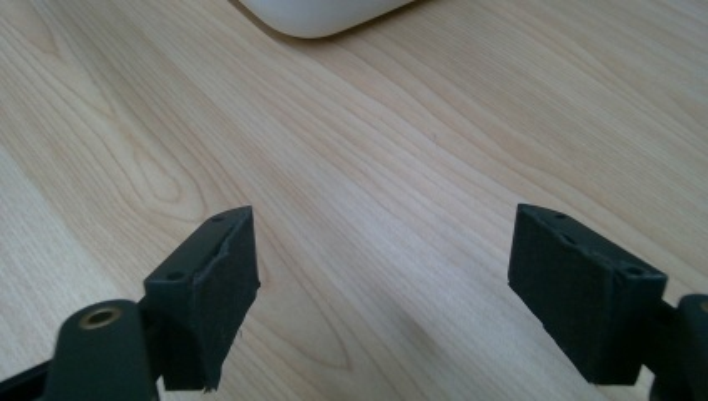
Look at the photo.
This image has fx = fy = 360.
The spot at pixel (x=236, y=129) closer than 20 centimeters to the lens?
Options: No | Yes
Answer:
Yes
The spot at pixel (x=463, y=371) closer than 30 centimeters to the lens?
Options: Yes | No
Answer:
Yes
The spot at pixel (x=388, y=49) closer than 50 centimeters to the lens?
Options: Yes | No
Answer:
Yes
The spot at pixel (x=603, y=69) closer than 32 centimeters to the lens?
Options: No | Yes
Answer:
Yes
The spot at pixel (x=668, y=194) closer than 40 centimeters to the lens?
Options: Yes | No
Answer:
Yes
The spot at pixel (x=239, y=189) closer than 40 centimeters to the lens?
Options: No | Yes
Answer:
Yes
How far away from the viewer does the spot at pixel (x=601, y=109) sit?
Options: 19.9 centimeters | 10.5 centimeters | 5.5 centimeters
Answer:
19.9 centimeters
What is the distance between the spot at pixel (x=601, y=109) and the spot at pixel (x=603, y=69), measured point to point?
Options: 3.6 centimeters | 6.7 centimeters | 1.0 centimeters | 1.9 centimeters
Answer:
3.6 centimeters
